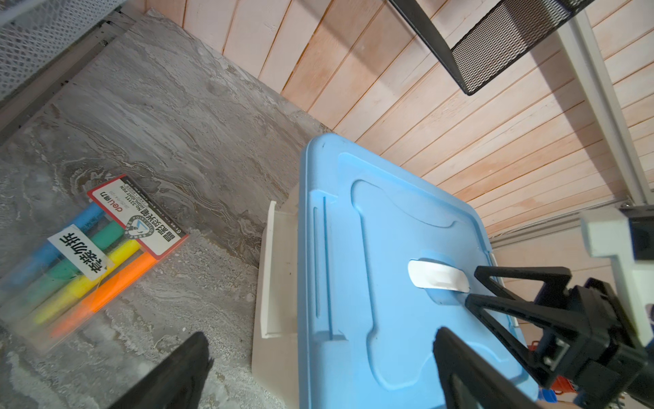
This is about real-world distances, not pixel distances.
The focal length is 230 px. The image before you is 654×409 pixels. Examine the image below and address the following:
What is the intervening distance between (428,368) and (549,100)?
0.564m

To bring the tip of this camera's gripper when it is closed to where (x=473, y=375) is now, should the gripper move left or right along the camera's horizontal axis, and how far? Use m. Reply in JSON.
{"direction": "right", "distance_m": 0.047}

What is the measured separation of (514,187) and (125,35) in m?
0.922

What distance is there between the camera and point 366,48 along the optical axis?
40.4 centimetres

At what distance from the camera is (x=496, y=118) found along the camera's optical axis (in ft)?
1.626

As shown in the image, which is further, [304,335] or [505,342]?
[505,342]

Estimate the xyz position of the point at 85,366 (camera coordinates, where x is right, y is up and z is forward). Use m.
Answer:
(-0.204, -0.127, 0.198)

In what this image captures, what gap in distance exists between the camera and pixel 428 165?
614 millimetres

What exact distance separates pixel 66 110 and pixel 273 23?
30.5cm

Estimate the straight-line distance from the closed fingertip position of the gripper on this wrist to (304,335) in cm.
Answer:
5.3

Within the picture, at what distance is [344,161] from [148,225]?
218 millimetres

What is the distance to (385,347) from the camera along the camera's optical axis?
0.166 m

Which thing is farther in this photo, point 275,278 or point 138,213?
point 138,213

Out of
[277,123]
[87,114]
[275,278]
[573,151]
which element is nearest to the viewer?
[275,278]

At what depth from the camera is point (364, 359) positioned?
0.502 feet

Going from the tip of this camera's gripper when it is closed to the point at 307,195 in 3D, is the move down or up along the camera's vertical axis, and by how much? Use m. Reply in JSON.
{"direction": "up", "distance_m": 0.062}

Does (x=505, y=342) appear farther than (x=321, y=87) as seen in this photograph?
No

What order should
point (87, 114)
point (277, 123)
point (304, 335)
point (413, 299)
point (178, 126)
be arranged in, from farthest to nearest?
point (277, 123) → point (178, 126) → point (87, 114) → point (413, 299) → point (304, 335)

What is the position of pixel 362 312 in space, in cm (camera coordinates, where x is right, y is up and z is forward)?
(3.1, -6.9, 16.8)

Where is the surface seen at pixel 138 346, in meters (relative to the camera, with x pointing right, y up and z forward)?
(-0.176, -0.122, 0.222)

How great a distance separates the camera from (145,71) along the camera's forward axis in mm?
328

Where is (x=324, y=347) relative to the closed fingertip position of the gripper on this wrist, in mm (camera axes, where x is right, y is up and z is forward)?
(4, -25, 43)

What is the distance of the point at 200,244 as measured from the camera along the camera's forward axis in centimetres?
28.6

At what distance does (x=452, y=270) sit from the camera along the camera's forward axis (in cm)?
25.8

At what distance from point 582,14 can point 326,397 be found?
52.2 cm

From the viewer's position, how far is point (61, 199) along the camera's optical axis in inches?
8.97

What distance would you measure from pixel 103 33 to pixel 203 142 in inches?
7.38
